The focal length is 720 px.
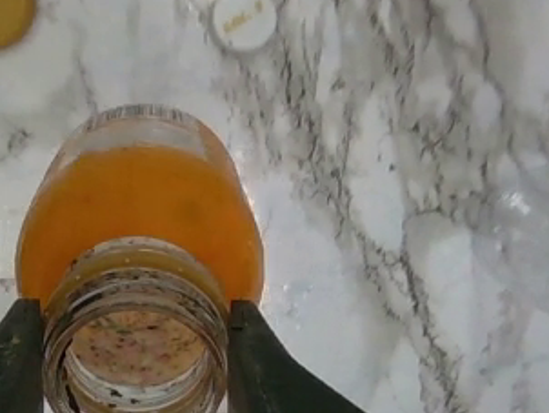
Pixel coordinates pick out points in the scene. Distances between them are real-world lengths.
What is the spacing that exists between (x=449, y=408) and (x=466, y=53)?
17.8 centimetres

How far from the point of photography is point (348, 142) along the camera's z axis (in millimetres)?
348

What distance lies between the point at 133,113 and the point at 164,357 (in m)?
0.086

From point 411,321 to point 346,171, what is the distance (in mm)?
84

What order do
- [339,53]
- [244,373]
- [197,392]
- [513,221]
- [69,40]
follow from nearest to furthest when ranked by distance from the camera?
1. [244,373]
2. [197,392]
3. [69,40]
4. [339,53]
5. [513,221]

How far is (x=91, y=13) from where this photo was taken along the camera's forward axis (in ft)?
1.041

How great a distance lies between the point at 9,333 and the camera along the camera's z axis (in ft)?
0.383

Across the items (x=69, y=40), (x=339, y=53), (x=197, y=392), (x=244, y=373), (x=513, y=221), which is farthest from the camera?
(x=513, y=221)

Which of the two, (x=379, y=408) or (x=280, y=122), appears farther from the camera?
(x=379, y=408)

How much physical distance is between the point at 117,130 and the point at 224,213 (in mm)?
42

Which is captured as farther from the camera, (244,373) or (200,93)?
(200,93)

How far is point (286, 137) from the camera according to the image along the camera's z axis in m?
0.343

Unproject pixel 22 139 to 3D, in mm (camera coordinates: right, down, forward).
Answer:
(-117, -32, 321)

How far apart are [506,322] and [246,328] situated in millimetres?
285

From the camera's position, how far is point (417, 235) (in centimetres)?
36.2

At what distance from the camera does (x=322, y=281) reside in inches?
14.07

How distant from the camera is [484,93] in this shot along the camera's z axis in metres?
0.356

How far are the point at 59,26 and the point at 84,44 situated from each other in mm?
14

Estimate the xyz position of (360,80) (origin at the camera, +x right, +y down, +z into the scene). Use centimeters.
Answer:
(3.9, -5.9, 34.4)

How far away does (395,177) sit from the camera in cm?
35.5

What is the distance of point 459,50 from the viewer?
0.350 meters

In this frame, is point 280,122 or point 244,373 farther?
point 280,122

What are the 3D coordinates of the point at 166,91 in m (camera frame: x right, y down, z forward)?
(-0.050, -0.053, 0.329)
